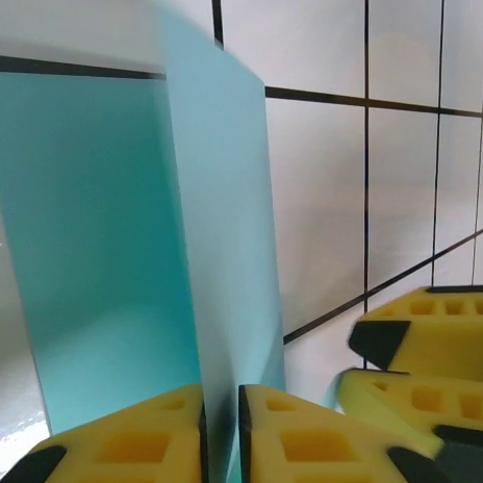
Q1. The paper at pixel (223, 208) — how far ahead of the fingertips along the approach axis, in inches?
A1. The paper at pixel (223, 208): 1.6 inches.

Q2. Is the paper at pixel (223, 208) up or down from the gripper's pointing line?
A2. It's up.

